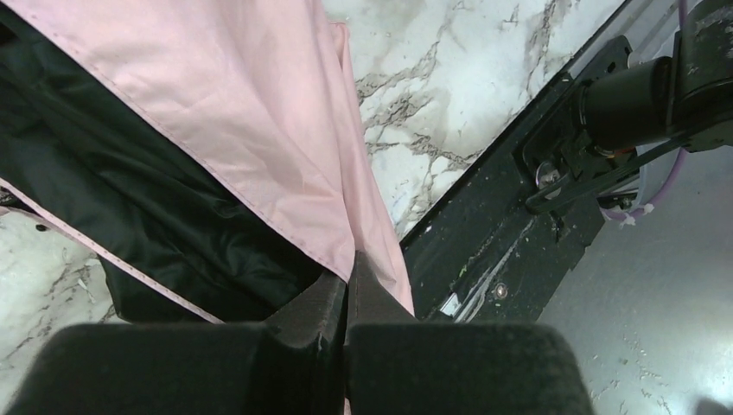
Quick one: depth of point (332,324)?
Around 81 millimeters.
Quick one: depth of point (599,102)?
Around 296 millimeters.
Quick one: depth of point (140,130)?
Around 131 millimeters.
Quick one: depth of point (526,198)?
Around 291 millimeters.
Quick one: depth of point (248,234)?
Around 150 millimeters.
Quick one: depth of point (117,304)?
Around 159 millimeters.
